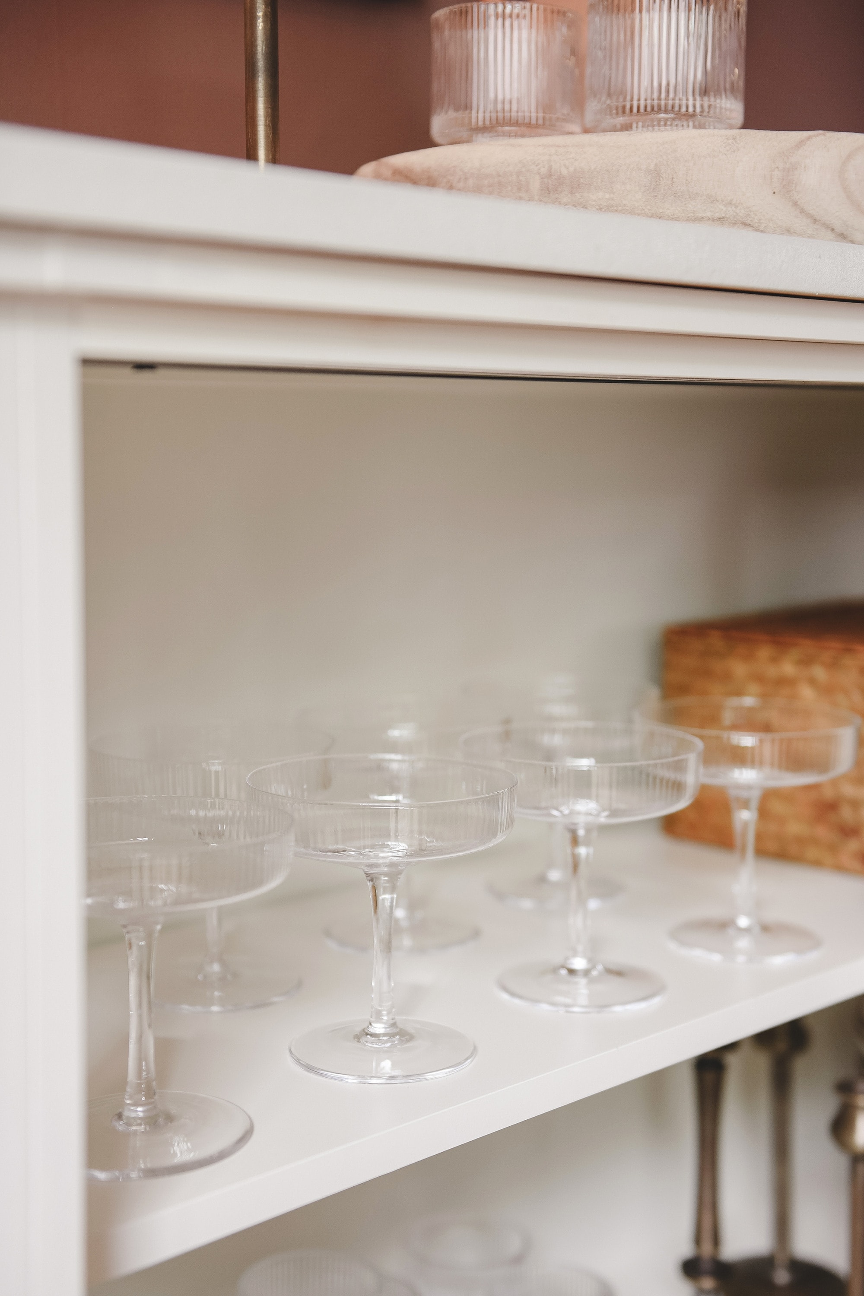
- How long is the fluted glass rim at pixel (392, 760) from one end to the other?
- 111 millimeters, roughly.
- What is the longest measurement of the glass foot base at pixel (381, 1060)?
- It's 75 millimeters long.
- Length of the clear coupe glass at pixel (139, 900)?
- Somewhere around 140 millimeters.
